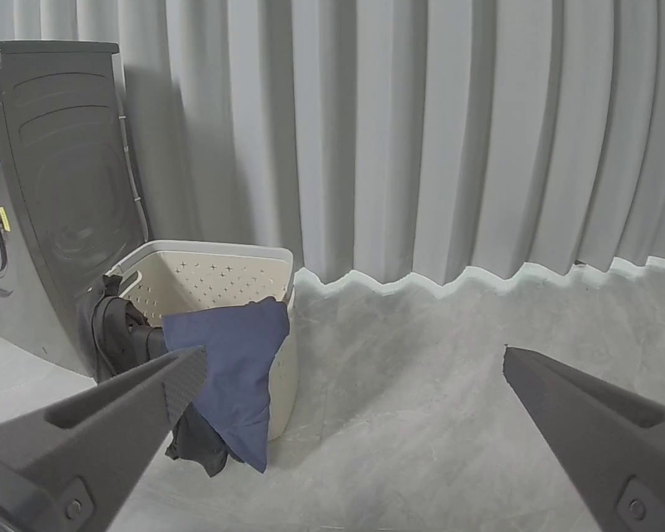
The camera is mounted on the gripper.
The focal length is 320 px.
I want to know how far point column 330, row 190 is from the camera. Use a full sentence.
Point column 330, row 190 appears at a camera distance of 946 mm.
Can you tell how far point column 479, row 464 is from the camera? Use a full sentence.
Measured from the camera, point column 479, row 464 is 596 mm away.
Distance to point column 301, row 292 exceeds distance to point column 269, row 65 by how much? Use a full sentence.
The depth gap between point column 269, row 65 and the farther point column 301, row 292 is 381 mm.
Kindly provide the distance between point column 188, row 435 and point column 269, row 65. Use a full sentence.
The direct distance between point column 188, row 435 and point column 269, row 65 works out to 909 mm.
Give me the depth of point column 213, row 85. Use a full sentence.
The photo places point column 213, row 85 at a depth of 841 mm.
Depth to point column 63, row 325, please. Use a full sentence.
The camera is separated from point column 63, row 325 by 662 mm.
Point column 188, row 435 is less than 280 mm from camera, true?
no
